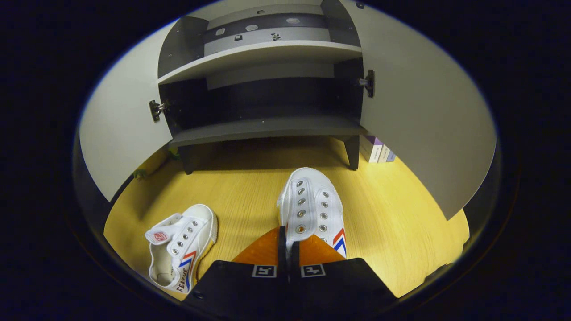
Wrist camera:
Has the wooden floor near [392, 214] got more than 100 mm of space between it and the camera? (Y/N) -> Y
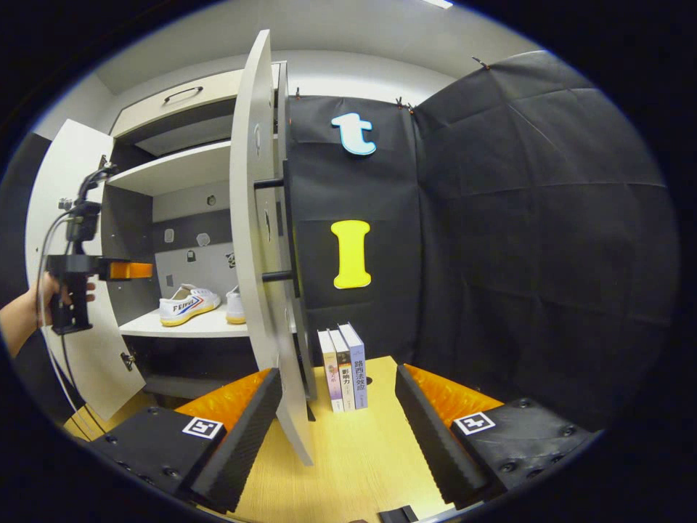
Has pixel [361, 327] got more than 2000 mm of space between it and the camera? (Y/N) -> N
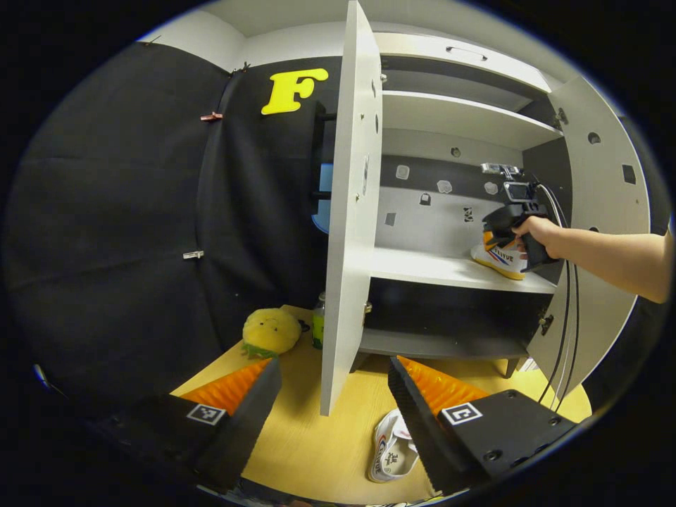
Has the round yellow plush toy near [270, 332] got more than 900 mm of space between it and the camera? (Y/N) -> N
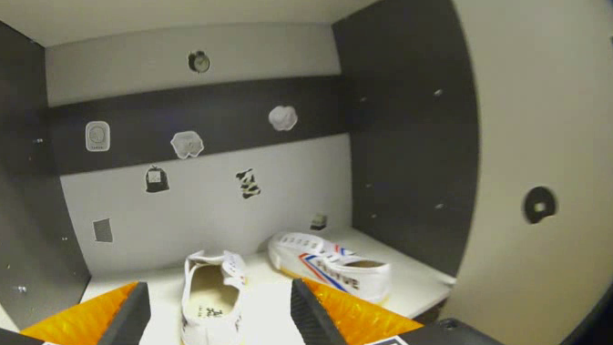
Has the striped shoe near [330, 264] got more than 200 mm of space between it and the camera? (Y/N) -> Y
